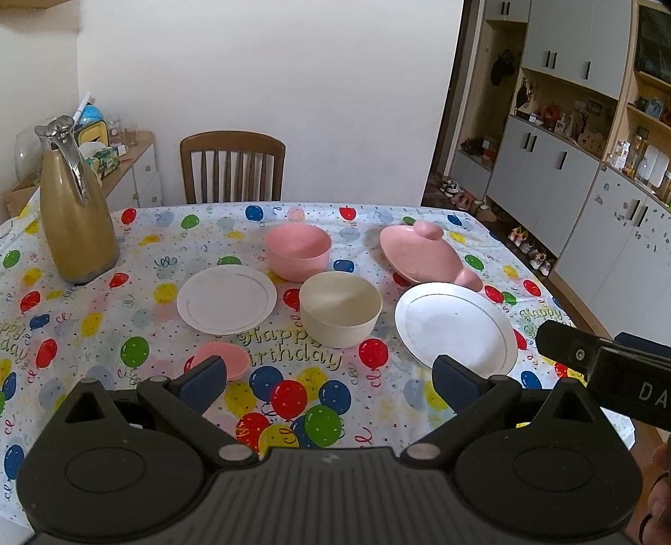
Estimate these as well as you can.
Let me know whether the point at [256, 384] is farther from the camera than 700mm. no
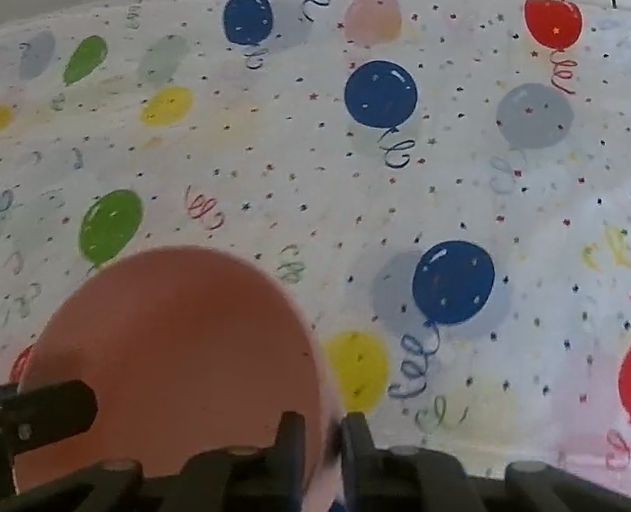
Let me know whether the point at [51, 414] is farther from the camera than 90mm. yes
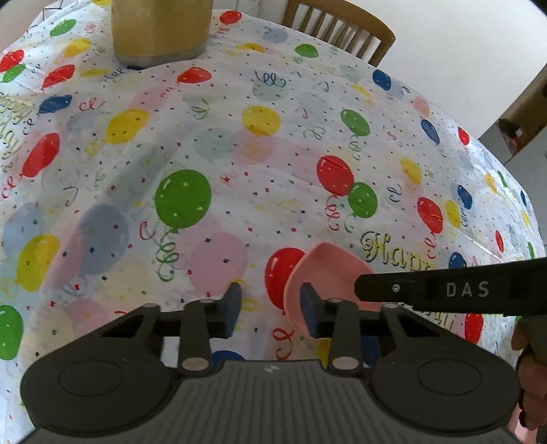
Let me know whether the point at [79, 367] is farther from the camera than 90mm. no
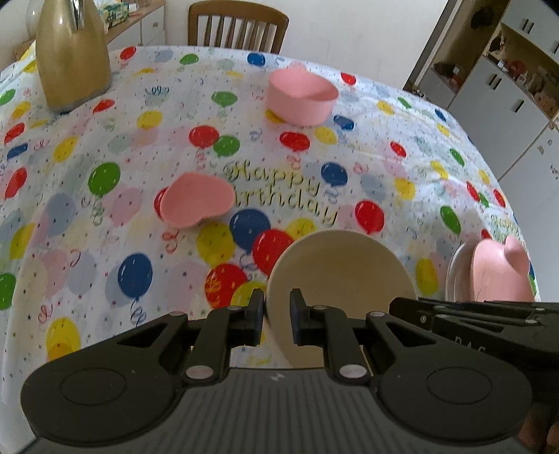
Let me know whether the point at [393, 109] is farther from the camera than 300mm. yes
